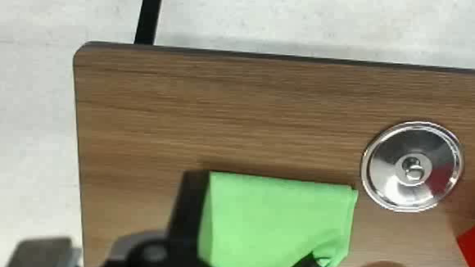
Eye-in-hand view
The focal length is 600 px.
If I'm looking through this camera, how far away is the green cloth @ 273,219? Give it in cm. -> 58.5 centimetres
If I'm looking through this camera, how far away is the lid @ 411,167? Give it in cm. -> 57.4 centimetres
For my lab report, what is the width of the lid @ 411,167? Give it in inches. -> 3.8 inches
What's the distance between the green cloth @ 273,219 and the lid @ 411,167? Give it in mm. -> 142 millimetres
